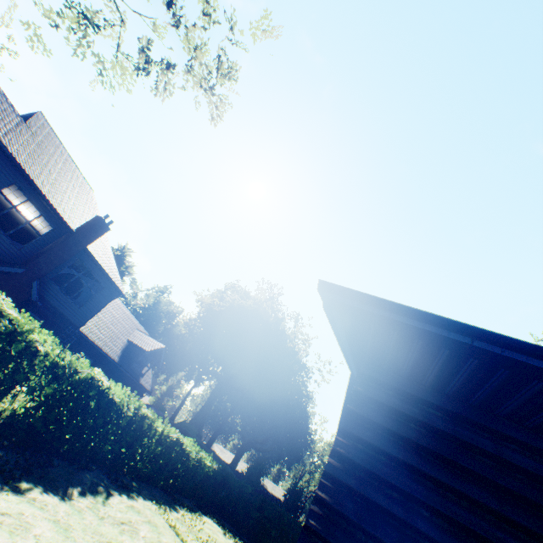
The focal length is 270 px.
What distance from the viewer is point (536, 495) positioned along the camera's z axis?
2492 mm

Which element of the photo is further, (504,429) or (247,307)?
(247,307)

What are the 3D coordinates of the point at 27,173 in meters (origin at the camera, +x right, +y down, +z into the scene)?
(-12.14, -4.88, 13.52)

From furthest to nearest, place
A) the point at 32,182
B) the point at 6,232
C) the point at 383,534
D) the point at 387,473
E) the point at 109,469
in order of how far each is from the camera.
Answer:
the point at 6,232 → the point at 32,182 → the point at 109,469 → the point at 387,473 → the point at 383,534

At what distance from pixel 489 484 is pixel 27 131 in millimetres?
22044

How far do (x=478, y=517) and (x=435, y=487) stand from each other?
1.17 feet

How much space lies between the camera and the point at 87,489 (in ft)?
26.1

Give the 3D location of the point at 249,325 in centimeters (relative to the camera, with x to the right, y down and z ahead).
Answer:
(-386, 962, 4850)

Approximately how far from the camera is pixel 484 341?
232cm

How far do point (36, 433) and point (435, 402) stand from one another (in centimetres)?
1057

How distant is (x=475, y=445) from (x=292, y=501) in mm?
58016

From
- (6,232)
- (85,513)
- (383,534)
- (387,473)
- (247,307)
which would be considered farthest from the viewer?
(247,307)

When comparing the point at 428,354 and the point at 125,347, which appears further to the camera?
the point at 125,347

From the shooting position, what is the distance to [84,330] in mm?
18266

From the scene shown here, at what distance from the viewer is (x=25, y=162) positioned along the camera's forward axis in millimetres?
13672

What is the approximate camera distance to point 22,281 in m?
14.2

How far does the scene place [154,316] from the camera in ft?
218

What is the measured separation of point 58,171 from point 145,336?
15.3 metres

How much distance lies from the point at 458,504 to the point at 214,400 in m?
54.9

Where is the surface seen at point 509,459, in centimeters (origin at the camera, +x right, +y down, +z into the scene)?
(237, 187, 270)

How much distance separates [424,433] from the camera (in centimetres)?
295

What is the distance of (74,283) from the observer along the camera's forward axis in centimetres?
2355

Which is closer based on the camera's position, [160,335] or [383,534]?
[383,534]
